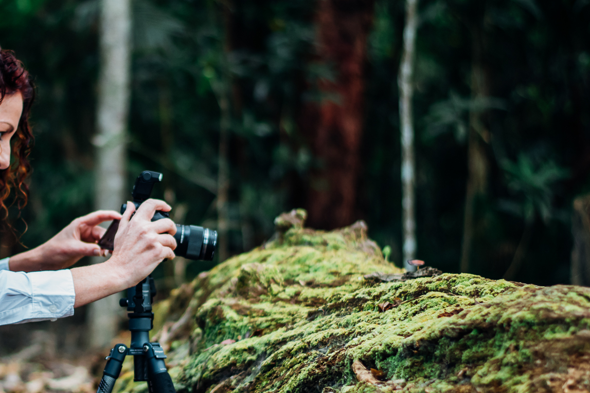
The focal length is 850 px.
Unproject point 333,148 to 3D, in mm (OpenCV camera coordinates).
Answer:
(276, -357, 6509)

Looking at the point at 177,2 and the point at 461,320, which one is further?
the point at 177,2

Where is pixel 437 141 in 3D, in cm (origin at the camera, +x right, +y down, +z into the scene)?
(134, -51, 831)

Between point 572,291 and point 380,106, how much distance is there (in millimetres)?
5933

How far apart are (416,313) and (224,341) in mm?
802

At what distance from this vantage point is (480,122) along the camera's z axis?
7520 millimetres

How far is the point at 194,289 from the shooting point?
3707 millimetres

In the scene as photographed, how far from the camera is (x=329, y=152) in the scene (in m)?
6.50

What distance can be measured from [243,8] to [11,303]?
5.06m

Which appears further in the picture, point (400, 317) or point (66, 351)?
point (66, 351)

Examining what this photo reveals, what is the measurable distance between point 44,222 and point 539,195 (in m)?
3.88

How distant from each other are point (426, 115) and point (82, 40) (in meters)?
2.96

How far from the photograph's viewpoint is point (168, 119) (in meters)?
6.70

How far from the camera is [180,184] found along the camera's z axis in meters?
6.91

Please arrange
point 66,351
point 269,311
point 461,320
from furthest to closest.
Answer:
point 66,351 > point 269,311 > point 461,320

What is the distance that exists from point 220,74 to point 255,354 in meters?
4.06

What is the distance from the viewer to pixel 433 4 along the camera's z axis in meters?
6.96

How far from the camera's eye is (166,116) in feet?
21.7

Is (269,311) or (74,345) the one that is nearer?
(269,311)

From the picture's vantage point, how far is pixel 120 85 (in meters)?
5.69

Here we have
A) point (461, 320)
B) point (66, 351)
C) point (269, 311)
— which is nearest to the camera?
point (461, 320)

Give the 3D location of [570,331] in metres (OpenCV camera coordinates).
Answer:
(0.57, 0.28, 1.84)

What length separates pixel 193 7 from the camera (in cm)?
706
